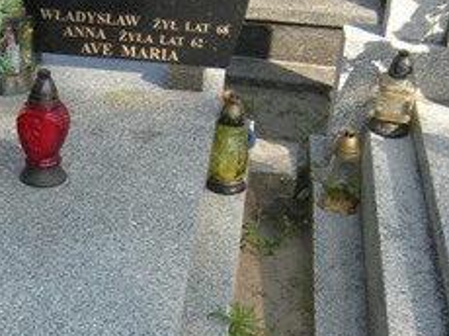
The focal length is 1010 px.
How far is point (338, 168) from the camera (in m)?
3.022
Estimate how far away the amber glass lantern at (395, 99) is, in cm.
313.0
